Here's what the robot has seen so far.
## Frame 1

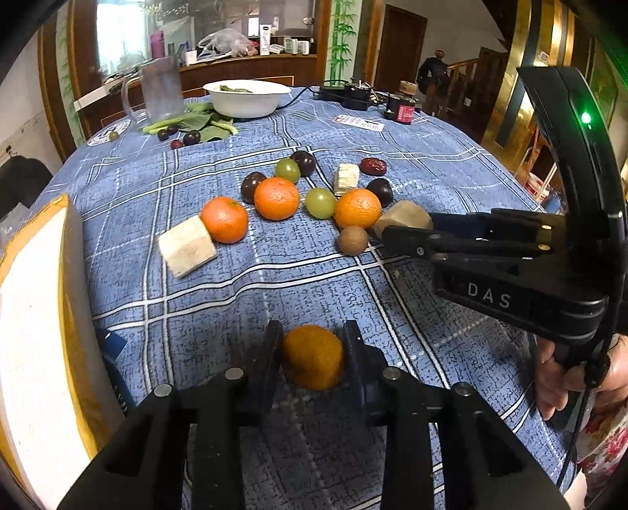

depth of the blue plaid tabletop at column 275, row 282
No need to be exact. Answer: 15 centimeters
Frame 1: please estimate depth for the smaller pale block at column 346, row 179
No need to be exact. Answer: 20 centimeters
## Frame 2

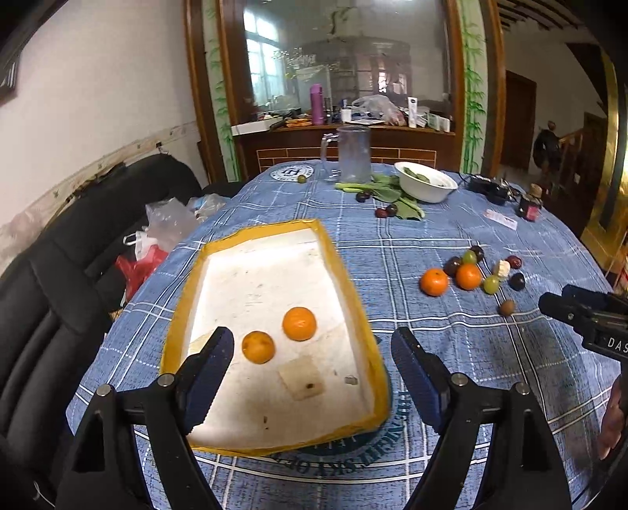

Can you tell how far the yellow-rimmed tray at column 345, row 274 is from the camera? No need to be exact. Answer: 25 centimeters
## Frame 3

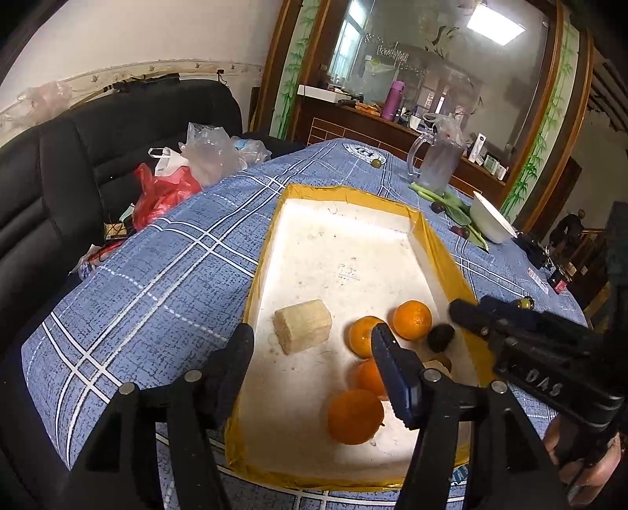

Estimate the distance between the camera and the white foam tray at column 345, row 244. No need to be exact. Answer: 28 centimeters
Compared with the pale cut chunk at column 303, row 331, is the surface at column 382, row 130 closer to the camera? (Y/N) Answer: N
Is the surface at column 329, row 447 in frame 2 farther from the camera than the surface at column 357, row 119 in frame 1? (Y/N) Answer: N
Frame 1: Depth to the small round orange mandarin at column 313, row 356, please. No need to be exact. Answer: 10 centimeters
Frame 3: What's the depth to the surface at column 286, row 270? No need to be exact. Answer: 22 centimeters
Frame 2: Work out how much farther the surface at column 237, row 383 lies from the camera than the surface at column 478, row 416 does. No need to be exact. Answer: 16 centimeters
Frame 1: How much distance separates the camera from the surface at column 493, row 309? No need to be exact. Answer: 7 centimeters
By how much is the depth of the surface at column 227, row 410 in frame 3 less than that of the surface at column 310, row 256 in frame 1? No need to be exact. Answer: 10 centimeters
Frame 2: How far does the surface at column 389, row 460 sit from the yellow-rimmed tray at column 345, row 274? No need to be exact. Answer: 19 centimeters
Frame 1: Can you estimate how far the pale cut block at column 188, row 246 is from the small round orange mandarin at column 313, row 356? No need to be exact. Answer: 10 centimeters
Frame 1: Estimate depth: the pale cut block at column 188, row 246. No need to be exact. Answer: 14 centimeters
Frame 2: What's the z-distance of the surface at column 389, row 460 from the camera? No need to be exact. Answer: 14 centimeters
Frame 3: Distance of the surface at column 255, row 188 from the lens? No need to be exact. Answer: 31 centimeters
